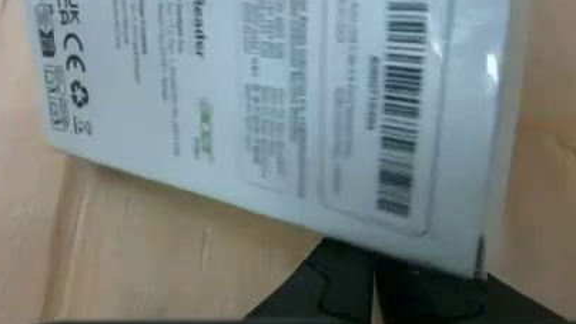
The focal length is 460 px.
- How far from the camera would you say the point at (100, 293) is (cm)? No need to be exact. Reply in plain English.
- The distance between the lens and the point at (100, 293) is 12 centimeters.
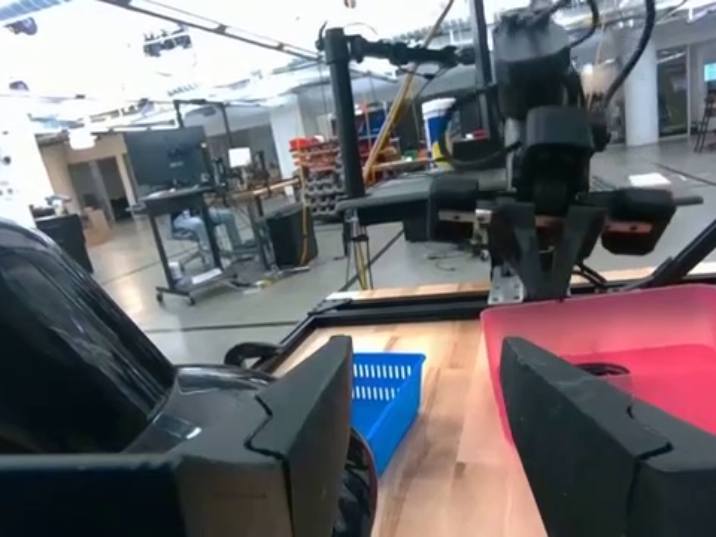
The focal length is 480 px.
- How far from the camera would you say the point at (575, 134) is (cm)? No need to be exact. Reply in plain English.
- The distance between the lens and the point at (575, 134) is 34 centimeters.
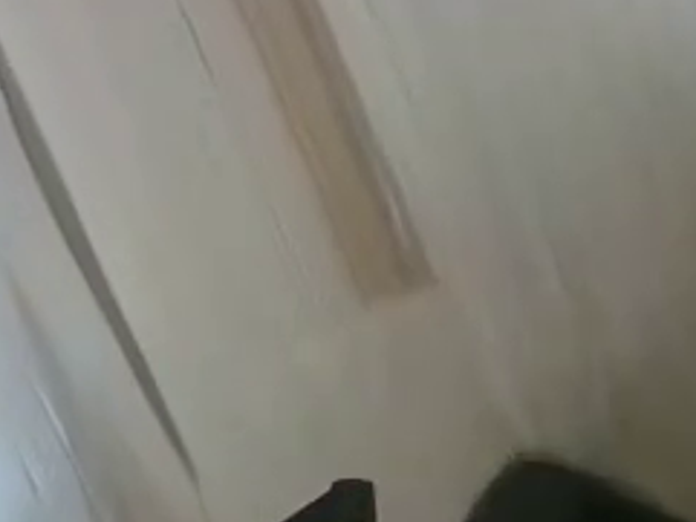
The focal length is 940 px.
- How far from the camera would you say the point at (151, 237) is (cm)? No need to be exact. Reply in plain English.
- The distance between the lens and the point at (151, 237) is 13 centimeters.
